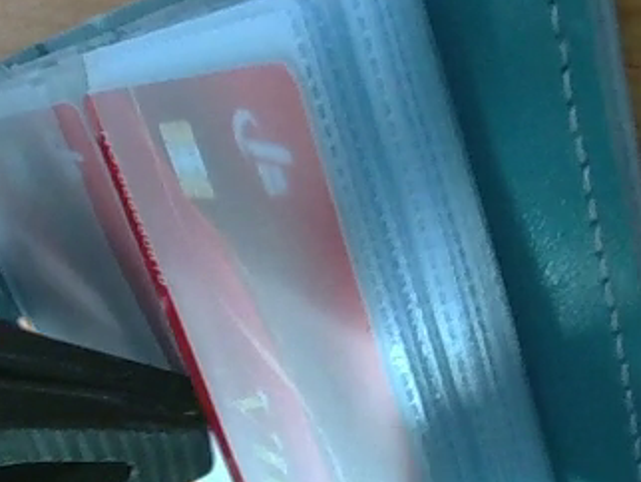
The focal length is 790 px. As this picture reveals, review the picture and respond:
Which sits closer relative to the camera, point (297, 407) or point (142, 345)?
point (297, 407)

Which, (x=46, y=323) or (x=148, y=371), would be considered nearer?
(x=148, y=371)

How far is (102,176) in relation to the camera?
12.8 centimetres

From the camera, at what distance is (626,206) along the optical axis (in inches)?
3.07

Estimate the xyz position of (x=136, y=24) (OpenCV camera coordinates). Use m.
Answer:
(-0.027, -0.031, 0.111)

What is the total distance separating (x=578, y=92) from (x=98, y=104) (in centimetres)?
6.9

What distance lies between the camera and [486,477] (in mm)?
93

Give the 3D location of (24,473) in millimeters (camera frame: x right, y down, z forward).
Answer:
(-57, 45, 144)

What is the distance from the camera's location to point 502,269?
0.290 ft

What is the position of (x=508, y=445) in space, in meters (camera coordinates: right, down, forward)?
(0.021, 0.023, 0.091)

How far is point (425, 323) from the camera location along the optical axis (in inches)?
3.40

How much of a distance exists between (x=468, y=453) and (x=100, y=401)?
0.07 m

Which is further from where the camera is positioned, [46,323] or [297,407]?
[46,323]

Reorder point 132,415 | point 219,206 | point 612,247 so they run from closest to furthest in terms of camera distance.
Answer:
point 612,247
point 219,206
point 132,415

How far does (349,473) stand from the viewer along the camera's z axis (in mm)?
108

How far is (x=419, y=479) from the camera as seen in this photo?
9.5 cm

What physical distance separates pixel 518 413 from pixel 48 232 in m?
0.10

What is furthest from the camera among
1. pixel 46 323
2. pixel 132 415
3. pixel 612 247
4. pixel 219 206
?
pixel 46 323

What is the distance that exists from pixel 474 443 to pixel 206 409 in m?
0.06

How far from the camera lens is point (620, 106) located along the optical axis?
76 millimetres

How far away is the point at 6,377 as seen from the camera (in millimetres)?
134

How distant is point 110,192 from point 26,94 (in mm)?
24
